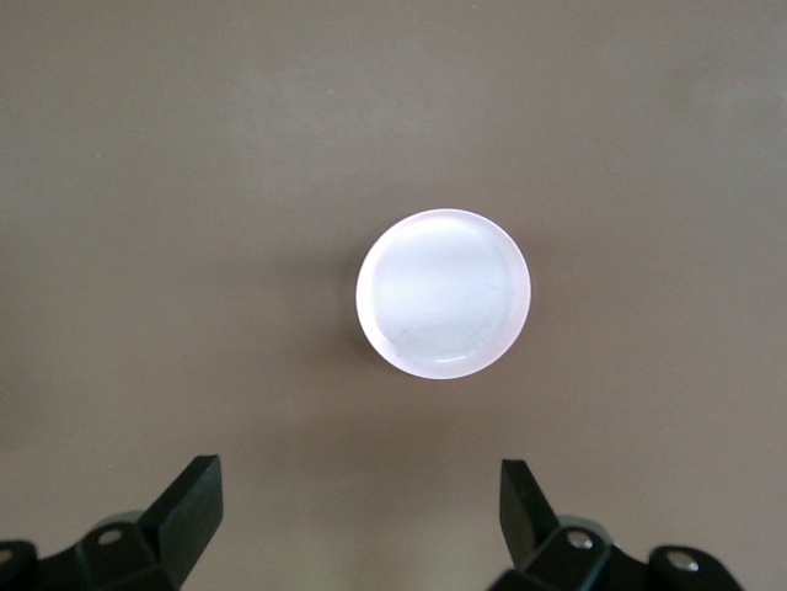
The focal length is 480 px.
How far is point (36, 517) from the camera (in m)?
0.561
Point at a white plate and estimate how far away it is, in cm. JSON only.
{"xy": [444, 280], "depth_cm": 51.6}
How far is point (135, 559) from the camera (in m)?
0.099
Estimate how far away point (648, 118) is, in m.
0.489
